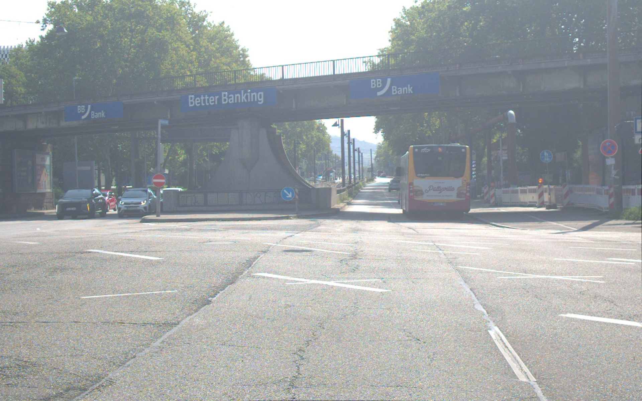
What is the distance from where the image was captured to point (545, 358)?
32.8 feet

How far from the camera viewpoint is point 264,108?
60.0 meters

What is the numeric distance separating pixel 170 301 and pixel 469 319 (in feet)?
12.2

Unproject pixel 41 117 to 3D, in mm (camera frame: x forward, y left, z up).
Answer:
(71402, 17301, 4898)

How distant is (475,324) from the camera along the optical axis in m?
11.7

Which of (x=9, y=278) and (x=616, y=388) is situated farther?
(x=9, y=278)

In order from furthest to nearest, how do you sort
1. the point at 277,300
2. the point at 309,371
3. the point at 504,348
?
the point at 277,300
the point at 504,348
the point at 309,371

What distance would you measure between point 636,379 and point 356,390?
7.00 feet

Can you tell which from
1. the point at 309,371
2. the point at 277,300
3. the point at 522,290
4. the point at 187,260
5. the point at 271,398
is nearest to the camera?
the point at 271,398

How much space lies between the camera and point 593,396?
26.3ft

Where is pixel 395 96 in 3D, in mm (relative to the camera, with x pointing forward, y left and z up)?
(54716, -3656, 4729)

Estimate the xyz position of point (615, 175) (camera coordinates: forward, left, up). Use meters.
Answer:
(50.90, -13.19, 0.90)

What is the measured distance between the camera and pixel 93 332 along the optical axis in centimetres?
1107

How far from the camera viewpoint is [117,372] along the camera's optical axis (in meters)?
8.86

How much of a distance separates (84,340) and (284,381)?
277 cm

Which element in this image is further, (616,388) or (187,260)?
(187,260)

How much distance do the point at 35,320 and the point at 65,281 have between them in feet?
13.4

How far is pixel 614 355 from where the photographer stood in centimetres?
975

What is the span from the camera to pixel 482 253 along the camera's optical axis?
21.0 meters

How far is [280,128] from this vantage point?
6906 cm

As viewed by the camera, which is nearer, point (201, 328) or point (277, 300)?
point (201, 328)

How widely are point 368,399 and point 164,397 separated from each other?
1.43 metres

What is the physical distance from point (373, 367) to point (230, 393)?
1.44 m
